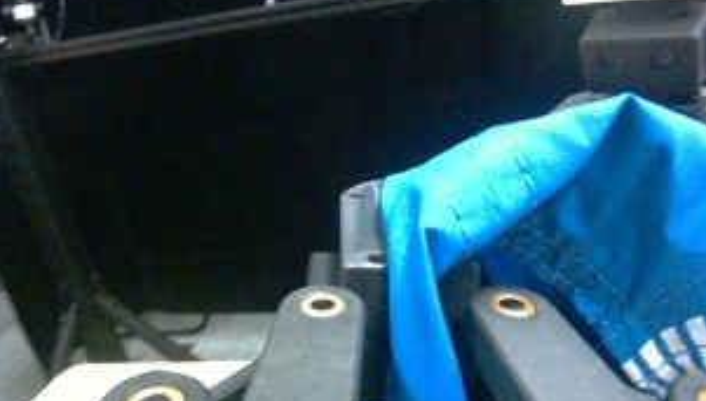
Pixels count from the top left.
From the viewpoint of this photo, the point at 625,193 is 0.1 m away.
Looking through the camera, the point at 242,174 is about 1.4 m away.
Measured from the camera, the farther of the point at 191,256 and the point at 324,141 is the point at 191,256.
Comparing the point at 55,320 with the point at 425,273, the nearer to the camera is the point at 425,273.
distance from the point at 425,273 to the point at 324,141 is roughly 1.3 m
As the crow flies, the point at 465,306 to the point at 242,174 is 1.4 m.
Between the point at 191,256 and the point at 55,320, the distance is 0.4 m.
